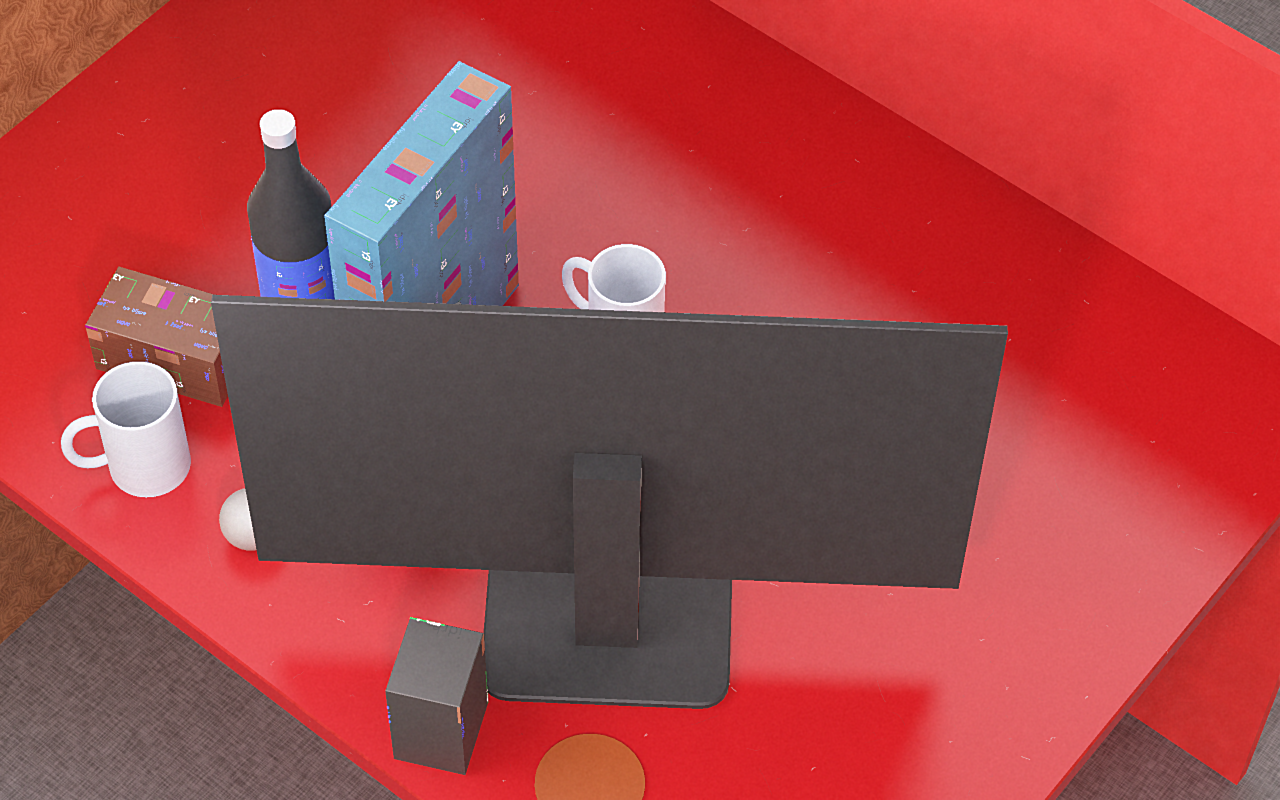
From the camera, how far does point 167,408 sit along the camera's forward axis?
2687mm

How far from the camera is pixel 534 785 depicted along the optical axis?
2.524 m

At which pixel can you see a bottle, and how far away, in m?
(289, 218), 2.617 m

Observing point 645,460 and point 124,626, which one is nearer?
point 645,460

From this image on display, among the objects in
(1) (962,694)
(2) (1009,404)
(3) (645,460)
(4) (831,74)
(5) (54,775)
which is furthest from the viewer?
(5) (54,775)

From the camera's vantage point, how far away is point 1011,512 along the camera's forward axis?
8.823ft

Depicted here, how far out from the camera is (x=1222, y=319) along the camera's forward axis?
2.818m

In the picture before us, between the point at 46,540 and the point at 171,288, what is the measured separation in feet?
2.614

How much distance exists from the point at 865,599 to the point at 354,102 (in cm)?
76.2

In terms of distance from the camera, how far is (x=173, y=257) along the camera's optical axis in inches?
112.10

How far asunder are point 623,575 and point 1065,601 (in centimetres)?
42.4

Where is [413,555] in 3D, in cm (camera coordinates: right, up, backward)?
(-19.6, -13.5, -253.0)

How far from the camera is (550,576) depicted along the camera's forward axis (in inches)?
103.67

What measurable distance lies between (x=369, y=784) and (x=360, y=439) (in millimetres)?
1084

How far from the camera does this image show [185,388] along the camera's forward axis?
8.995 ft

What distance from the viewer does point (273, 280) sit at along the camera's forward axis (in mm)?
2686

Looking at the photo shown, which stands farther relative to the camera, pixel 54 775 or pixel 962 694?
pixel 54 775

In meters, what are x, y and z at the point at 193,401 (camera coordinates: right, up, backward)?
(-0.420, -0.001, -2.750)
